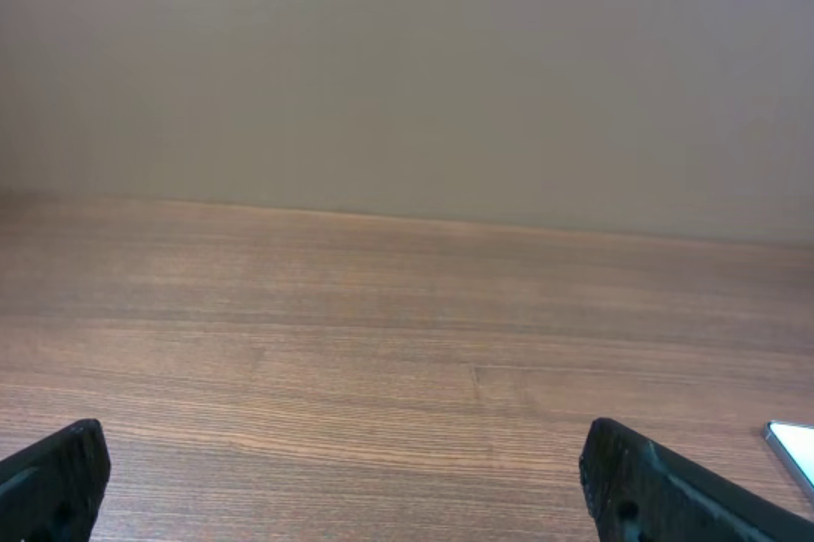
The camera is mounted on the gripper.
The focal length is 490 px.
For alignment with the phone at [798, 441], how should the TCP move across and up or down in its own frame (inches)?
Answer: right: 12.0 inches and down: 6.9 inches
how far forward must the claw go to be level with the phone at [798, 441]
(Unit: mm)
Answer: 174 millimeters
